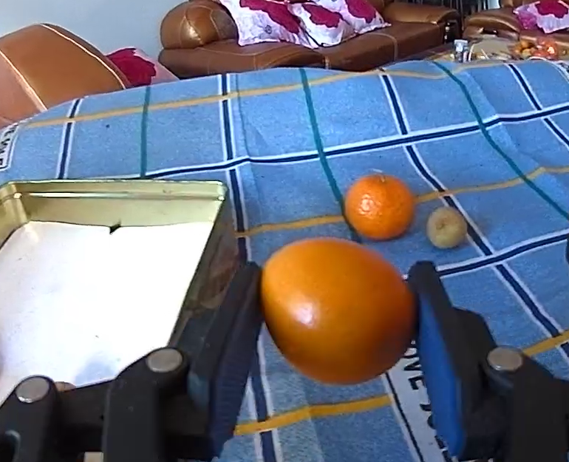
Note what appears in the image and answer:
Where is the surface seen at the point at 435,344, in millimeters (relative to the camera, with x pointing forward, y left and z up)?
(88, -31, -24)

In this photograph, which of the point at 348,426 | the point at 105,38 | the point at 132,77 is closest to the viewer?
the point at 348,426

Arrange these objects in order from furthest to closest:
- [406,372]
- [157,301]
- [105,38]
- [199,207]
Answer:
[105,38]
[199,207]
[157,301]
[406,372]

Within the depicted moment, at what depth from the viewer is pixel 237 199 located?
34.7 centimetres

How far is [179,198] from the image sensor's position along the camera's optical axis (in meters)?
0.29

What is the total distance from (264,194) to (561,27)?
129.35 inches

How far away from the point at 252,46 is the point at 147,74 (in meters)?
0.62

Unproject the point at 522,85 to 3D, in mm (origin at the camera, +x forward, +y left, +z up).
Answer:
(407, -248, 147)

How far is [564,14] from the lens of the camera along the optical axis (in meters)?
2.55

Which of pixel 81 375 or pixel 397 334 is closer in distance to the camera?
pixel 397 334

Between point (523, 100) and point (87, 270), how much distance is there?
42.2 cm

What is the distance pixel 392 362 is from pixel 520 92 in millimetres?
409

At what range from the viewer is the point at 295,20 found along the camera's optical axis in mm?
2377

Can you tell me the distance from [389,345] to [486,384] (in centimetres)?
2.7

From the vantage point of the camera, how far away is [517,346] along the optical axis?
206 mm

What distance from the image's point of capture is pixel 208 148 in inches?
15.22

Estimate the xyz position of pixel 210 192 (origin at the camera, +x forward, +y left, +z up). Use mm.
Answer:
(282, 47, 23)

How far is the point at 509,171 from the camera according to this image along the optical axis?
0.34 meters

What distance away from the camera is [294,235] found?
1.032 feet

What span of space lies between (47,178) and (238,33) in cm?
221.3

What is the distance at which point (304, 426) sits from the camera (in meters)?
0.19

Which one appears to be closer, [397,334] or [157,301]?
[397,334]
